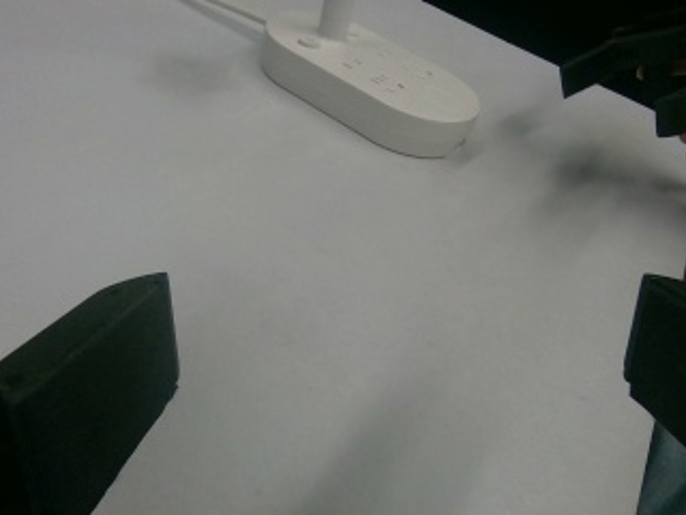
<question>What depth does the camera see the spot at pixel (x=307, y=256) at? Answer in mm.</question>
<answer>Roughly 235 millimeters from the viewpoint.</answer>
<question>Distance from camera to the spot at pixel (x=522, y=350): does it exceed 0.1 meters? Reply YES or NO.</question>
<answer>YES</answer>
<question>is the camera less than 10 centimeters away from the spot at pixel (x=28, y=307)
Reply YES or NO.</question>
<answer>NO</answer>
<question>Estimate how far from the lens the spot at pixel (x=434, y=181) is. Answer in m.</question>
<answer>That's 0.308 meters.</answer>
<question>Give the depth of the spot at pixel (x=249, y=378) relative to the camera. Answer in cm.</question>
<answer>18.3 centimeters, roughly.</answer>
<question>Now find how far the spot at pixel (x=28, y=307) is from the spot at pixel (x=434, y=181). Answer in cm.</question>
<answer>roughly 23.2 centimeters</answer>
